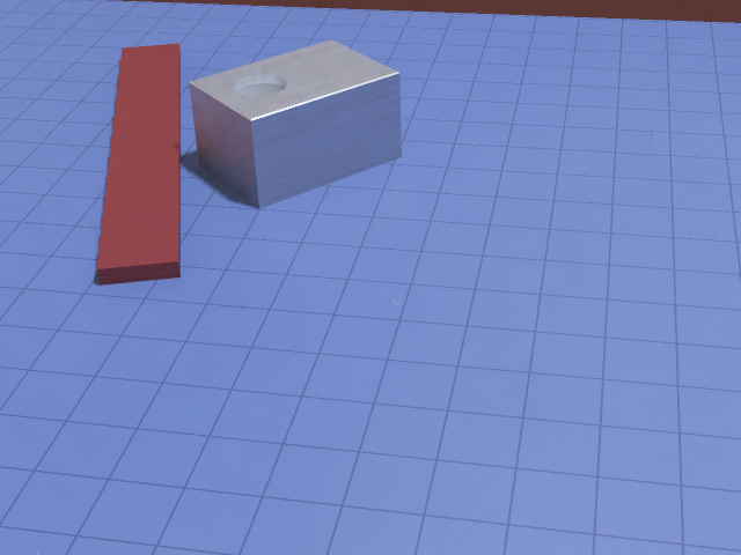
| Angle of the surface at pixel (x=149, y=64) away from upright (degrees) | 90 |
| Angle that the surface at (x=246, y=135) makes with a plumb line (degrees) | 0 |
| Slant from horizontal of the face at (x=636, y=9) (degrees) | 90 |
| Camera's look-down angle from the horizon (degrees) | 32 |
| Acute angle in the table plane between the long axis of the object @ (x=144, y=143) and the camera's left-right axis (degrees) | 82 |
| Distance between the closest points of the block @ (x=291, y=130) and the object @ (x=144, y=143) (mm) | 7 |
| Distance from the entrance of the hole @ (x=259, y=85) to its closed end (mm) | 3 |
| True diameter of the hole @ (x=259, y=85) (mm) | 20 |
